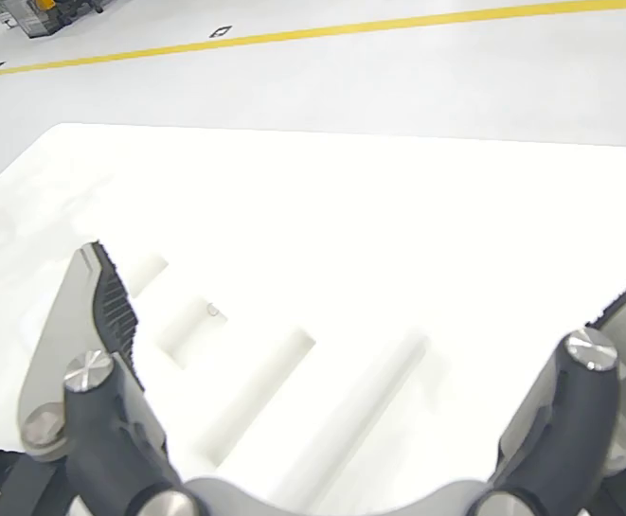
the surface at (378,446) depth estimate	28.3 centimeters.
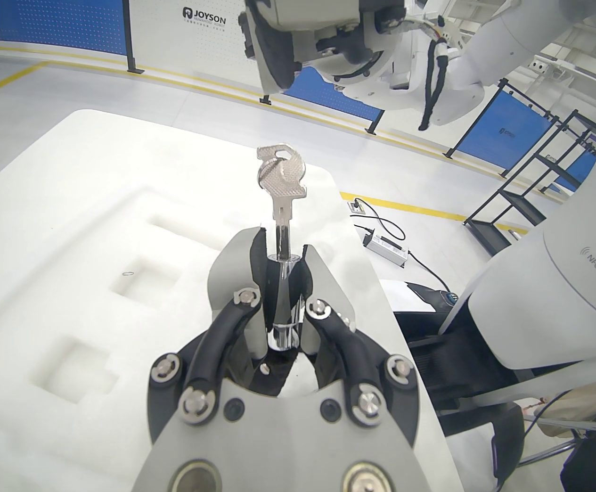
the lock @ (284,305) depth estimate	11.7 centimeters.
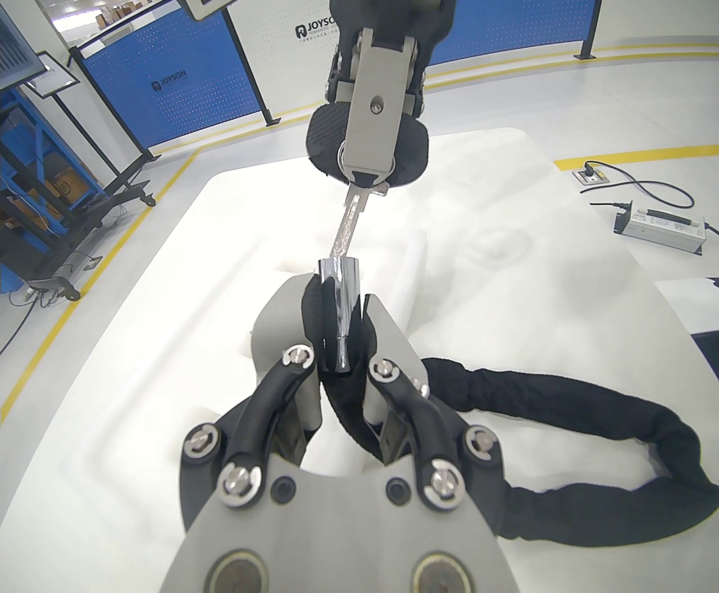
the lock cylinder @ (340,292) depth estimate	11.7 centimeters.
